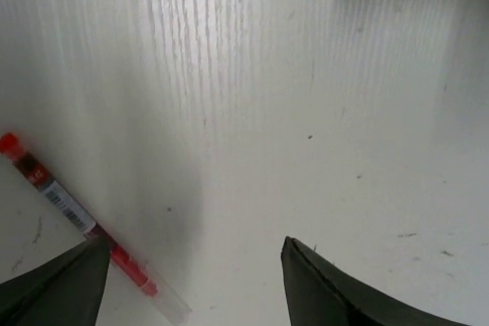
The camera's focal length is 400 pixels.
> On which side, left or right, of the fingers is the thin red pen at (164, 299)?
left
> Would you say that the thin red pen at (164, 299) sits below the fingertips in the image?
yes
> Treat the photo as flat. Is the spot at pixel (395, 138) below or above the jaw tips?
above
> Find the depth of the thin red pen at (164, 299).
roughly 23.5 cm
